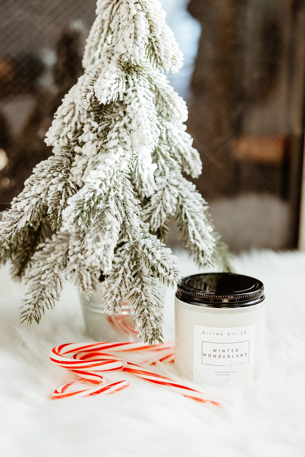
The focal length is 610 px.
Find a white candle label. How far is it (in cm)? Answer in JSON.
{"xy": [223, 354], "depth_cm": 48.3}
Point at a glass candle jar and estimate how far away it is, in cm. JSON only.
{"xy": [219, 328], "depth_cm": 48.0}
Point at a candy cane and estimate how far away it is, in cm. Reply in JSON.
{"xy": [110, 362], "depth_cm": 51.5}
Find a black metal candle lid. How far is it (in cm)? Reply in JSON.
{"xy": [220, 290], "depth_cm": 49.6}
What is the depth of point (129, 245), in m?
0.507
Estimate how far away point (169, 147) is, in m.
0.545
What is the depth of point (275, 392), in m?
0.480
